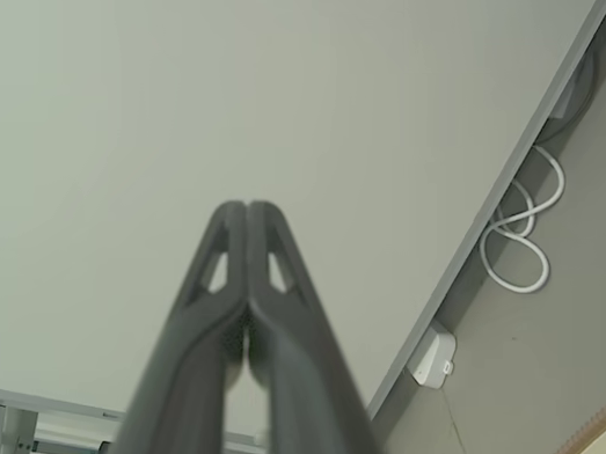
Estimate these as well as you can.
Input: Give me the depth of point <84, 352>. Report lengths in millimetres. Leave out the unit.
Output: 880
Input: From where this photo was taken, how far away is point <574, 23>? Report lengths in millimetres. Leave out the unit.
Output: 691
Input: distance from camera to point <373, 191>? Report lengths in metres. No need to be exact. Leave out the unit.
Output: 0.78
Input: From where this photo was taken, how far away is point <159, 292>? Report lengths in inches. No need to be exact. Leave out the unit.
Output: 33
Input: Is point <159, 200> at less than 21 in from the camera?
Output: nope
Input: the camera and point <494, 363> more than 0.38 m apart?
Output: yep
